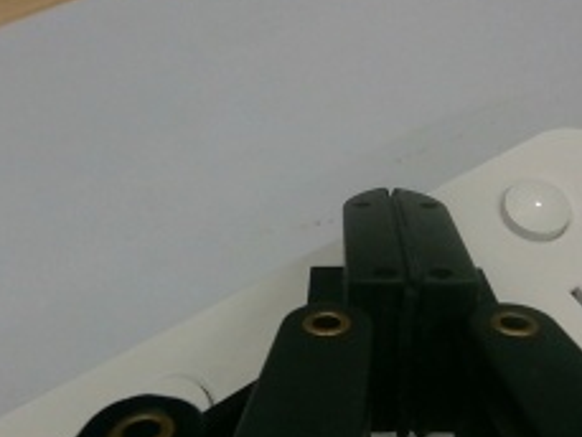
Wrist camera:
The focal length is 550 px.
Would the round button near (537, 207) get closer to the centre if the camera's view shifted right? Return JSON. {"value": "yes"}
The round button near (537, 207) would vanish from the frame earliest under a pan in which direction, left or right? Return JSON. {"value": "left"}
